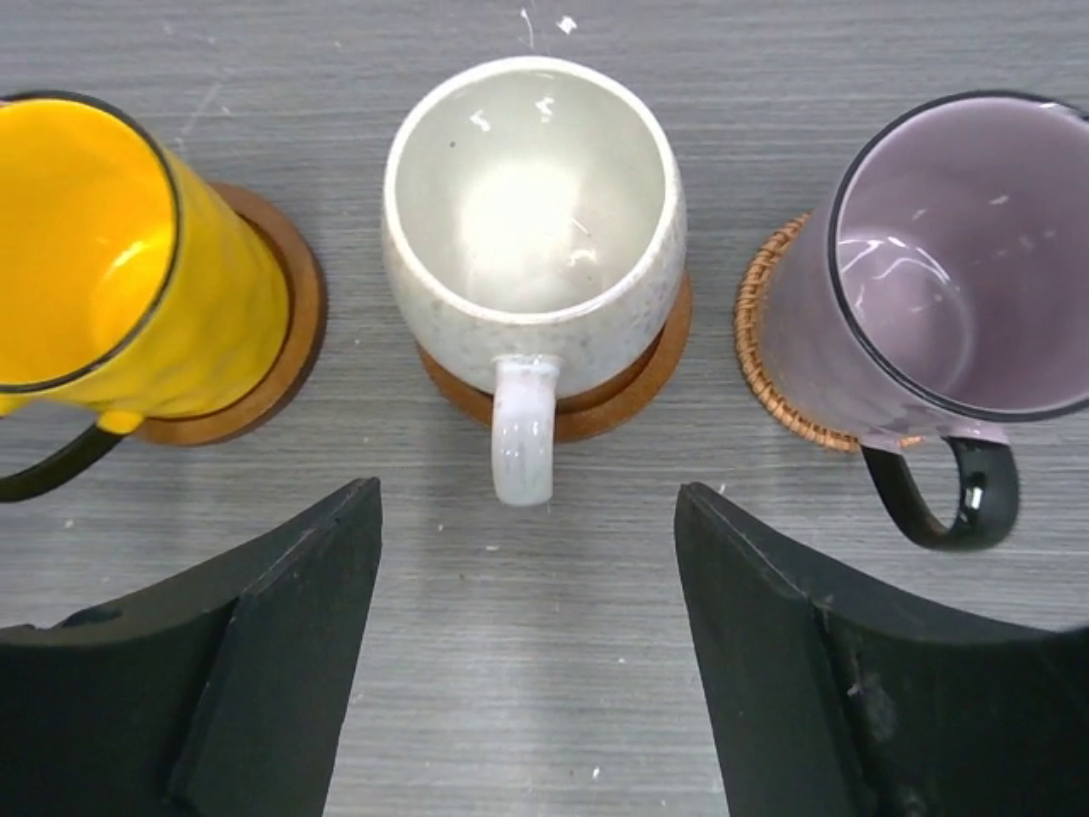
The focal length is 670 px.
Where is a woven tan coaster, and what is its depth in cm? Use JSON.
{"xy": [751, 293], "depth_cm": 26.4}
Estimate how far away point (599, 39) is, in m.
0.286
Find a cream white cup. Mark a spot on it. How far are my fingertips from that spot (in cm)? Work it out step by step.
Where the fingertips would meet: pixel (525, 496), depth ≈ 14.9 cm
Cream white cup: pixel (535, 222), depth ≈ 21.3 cm
Ahead = object depth − fingertip depth = 21.3 − 14.9 = 6.4 cm
Right of the fingertips ≈ 0.2 cm
Down from the fingertips ≈ -8.0 cm
Straight-line distance = √(ahead² + right² + down²) = √(6.4² + 0.2² + (-8.0)²) = 10.2 cm
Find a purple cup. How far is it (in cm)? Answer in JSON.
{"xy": [924, 307], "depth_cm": 25.7}
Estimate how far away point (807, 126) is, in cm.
27.6
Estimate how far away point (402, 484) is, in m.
0.264
